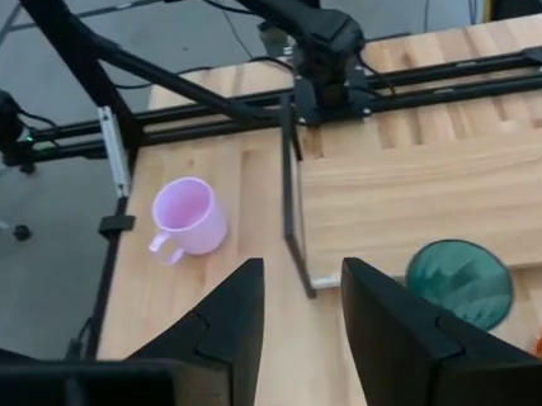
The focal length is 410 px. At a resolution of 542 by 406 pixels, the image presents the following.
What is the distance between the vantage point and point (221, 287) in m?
0.086

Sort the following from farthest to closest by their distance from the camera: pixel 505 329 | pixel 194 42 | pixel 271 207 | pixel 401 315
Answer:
pixel 194 42, pixel 271 207, pixel 505 329, pixel 401 315

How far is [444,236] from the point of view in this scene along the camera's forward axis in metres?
0.513

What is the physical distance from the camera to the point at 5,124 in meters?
0.740

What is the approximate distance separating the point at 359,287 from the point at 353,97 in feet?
2.116

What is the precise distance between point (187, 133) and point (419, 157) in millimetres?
399

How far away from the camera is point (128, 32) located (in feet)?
8.322

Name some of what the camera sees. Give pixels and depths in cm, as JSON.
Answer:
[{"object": "shelf", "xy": [476, 201], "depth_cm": 53.2}, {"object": "lilac mug", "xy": [185, 217], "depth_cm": 59.2}, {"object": "tumbler", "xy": [460, 281], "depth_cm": 43.0}]

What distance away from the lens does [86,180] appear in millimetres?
1870

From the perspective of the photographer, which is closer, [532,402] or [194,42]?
[532,402]

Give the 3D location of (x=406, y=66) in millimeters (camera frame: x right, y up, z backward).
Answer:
(244, 245, -740)

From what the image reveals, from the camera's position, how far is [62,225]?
1756 mm

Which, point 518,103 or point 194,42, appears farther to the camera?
point 194,42

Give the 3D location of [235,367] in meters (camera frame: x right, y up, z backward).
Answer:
(-0.005, -0.024, -0.060)

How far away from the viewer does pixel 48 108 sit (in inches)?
88.91

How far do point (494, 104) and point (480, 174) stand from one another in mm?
182

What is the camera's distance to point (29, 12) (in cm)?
52.6

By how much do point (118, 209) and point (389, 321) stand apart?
2.221ft
